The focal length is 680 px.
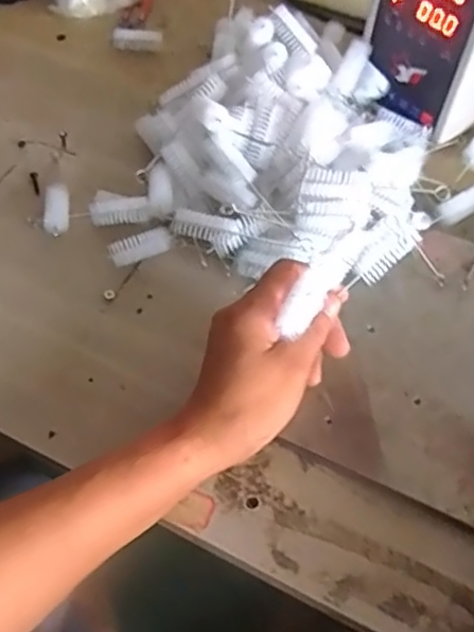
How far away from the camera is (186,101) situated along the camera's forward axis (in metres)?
0.582

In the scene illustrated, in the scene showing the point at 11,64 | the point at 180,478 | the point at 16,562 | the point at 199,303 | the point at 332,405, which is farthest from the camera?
the point at 11,64

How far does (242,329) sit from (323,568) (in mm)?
157

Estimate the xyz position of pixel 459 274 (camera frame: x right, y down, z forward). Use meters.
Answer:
(0.172, -0.032, 0.546)

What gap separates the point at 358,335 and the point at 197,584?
0.581m

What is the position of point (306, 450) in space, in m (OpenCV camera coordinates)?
(0.045, 0.091, 0.459)

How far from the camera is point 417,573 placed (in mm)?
423

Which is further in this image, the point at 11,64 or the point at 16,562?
the point at 11,64

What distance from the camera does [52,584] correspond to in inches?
15.09

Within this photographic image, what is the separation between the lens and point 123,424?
1.537 feet

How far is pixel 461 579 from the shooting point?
421mm

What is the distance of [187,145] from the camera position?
0.567 meters

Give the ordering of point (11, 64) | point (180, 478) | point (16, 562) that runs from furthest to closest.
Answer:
1. point (11, 64)
2. point (180, 478)
3. point (16, 562)

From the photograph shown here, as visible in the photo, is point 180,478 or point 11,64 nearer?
point 180,478

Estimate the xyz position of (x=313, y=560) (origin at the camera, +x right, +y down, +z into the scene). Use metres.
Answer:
(0.046, 0.153, 0.426)

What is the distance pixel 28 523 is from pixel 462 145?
496mm

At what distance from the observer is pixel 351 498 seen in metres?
0.450

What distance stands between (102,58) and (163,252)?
28.8cm

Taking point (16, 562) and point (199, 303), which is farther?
point (199, 303)

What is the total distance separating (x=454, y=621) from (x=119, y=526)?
20.6 cm

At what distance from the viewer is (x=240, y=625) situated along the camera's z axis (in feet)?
3.103

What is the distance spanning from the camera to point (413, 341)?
0.513m

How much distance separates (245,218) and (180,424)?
19.0 cm
